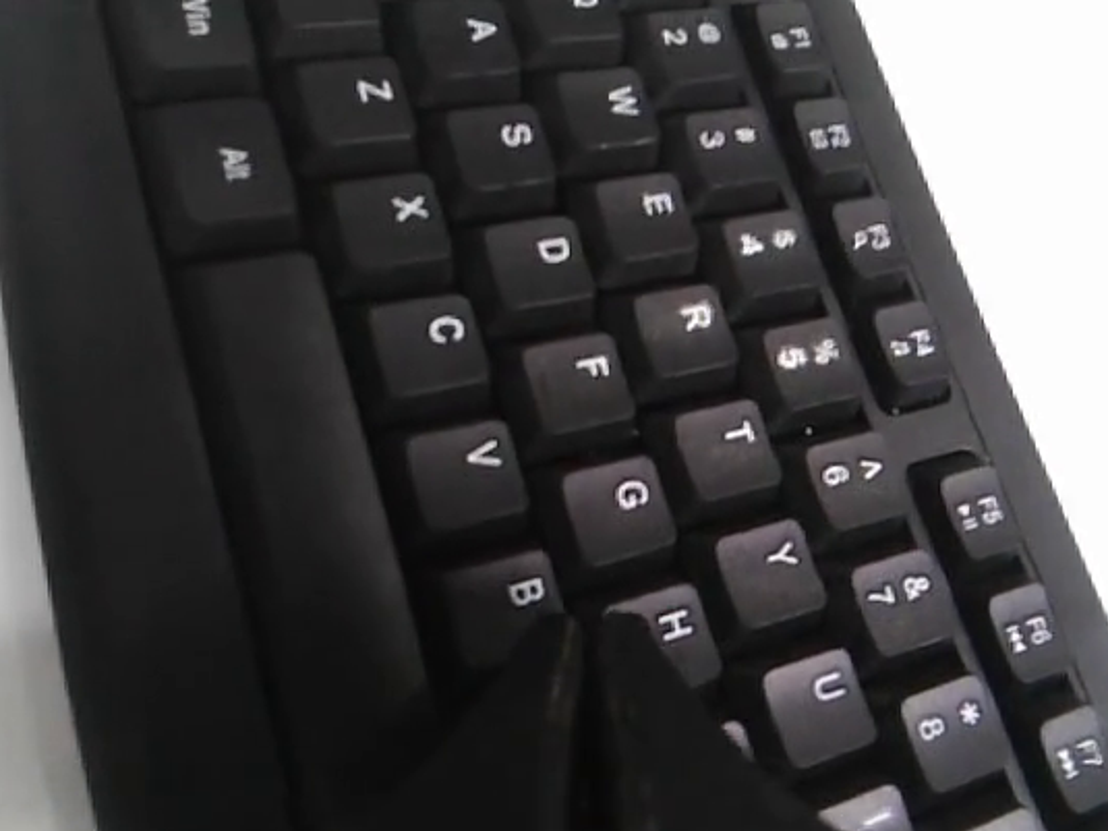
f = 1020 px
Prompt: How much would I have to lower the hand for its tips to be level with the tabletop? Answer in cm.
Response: 3.0cm.

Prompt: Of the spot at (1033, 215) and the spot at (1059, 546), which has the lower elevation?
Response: The spot at (1033, 215).

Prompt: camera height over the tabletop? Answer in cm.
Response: 14.6cm.

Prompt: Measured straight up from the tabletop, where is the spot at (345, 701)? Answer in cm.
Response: 1.8cm.

